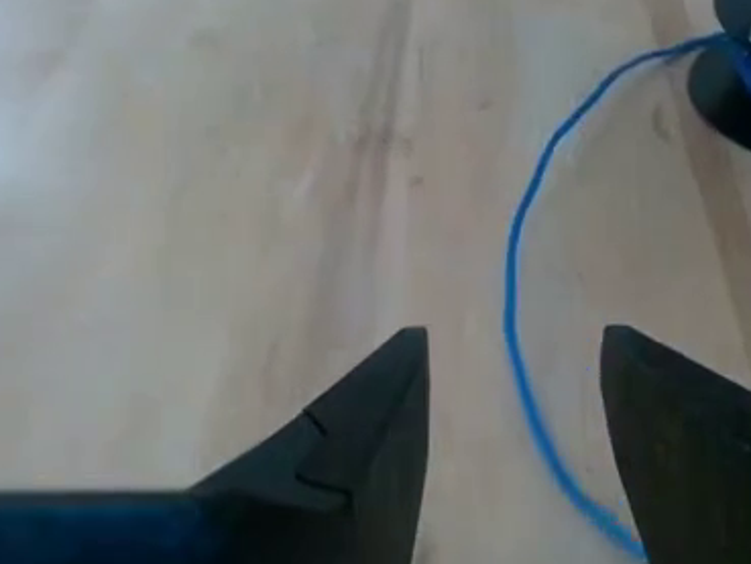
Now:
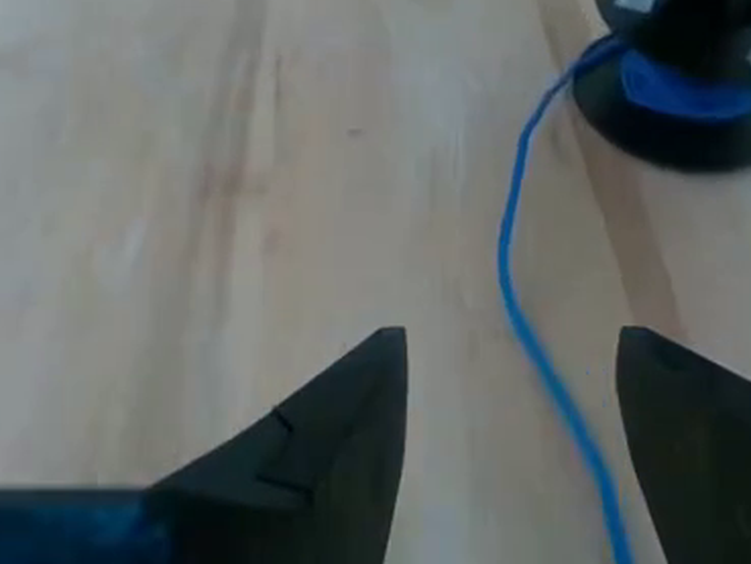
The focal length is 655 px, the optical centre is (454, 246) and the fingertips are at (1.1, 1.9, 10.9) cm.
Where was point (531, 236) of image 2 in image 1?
[634, 207]
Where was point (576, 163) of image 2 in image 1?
[677, 142]
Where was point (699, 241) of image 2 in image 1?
out of view
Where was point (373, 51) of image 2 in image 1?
[501, 40]
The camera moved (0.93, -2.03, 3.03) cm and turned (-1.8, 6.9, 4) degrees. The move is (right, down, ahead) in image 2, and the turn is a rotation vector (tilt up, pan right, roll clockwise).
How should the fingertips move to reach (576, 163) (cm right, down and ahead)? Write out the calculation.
In image 1: (677, 142)
Lens distortion: small
Corrected for the turn = (677, 142) rotated by (1.8, -6.9, -4) degrees = (585, 112)
Shift in y = 112 - 163 = -51 px
Pixels from centre = 112 - 246 = -134 px
Depth = (focal length * move down - pixels from centre * move ahead) / shift = (655 * (-2.03) - (-134) * 3.03) / (-51) = (-1329.65 - (-406.02)) / (-51) = -923.63 / (-51) = 18.1 cm
Right of the camera = (x - centre x) * depth / focal length = (576 - 454) * 18.1 / 655 = 3.4 cm
Down from the camera = (y - centre y) * depth / focal length = (163 - 246) * 18.1 / 655 = -2.3 cm
Offset = (right, down, depth) - fingertips = (3.4, -2.3, 18.1) - (1.1, 1.9, 10.9) = (2.3, -4.2, 7.2) cm
Between the fingers? no
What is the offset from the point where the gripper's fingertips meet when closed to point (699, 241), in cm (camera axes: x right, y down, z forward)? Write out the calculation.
In image 1: out of view, so can't triangulate
Estimated depth ≈ 17.0 cm
Right of the camera = (x - centre x) * depth / focal length = (699 - 454) * 17.0 / 655 = 6.4 cm
Down from the camera = (y - centre y) * depth / focal length = (241 - 246) * 17.0 / 655 = -0.1 cm
Offset = (right, down, depth) - fingertips = (6.4, -0.1, 17.0) - (1.1, 1.9, 10.9) = (5.3, -2.0, 6.1) cm
Between the fingers? no
